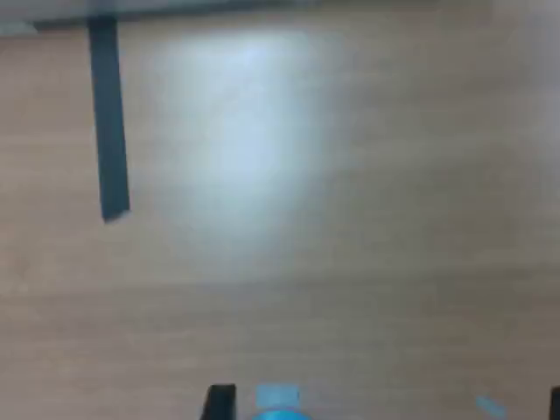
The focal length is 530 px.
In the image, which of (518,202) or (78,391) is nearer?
(518,202)

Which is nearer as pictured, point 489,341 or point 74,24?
point 489,341

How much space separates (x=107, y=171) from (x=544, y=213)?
33.6 cm

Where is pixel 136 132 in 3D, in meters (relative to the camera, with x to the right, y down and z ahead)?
(-0.113, -0.063, 0.428)

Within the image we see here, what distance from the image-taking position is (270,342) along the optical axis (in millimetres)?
413

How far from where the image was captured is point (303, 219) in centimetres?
41.3

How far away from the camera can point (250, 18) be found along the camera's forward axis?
1.388 ft

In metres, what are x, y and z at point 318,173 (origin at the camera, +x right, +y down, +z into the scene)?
(0.031, -0.030, 0.414)

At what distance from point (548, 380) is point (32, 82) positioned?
458mm

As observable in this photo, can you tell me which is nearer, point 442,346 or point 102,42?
point 442,346

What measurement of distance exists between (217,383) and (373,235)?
0.545 ft

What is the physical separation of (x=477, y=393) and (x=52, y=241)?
1.139ft

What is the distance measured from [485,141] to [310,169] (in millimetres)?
132

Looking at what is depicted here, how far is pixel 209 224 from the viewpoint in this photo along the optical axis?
42.0 centimetres

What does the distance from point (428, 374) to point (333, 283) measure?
0.10 meters

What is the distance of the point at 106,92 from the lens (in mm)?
432

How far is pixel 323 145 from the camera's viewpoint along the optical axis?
41.4 centimetres

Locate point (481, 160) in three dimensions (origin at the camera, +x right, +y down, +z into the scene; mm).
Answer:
(152, -38, 404)

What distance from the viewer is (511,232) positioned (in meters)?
0.40

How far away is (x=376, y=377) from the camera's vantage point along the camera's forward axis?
40.6 centimetres

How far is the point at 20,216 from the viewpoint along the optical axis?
433 millimetres
